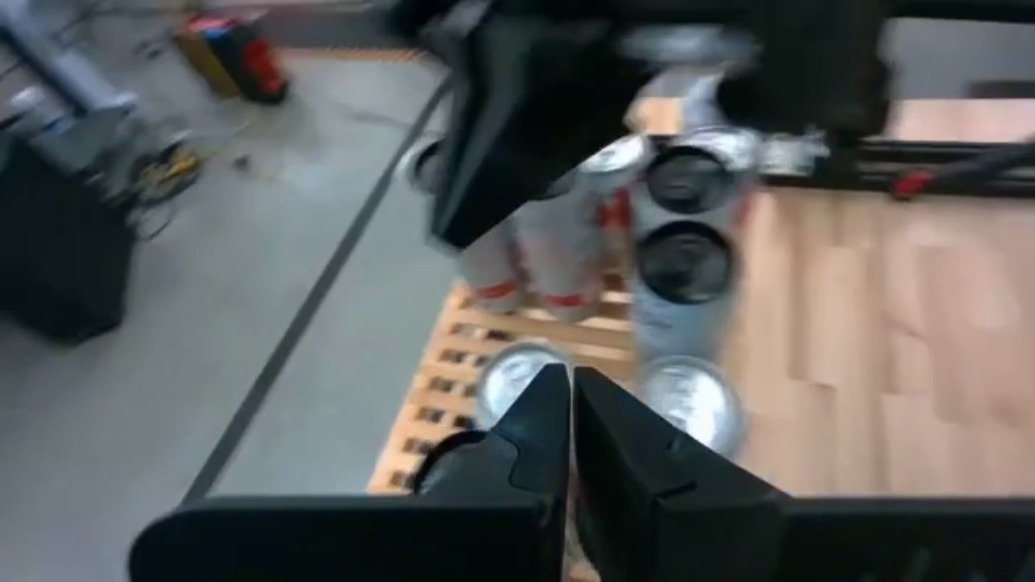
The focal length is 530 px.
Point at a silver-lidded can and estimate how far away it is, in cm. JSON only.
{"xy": [688, 393], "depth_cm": 26.5}
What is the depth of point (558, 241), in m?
0.347
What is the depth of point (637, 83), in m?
0.169
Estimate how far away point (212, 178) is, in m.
2.414
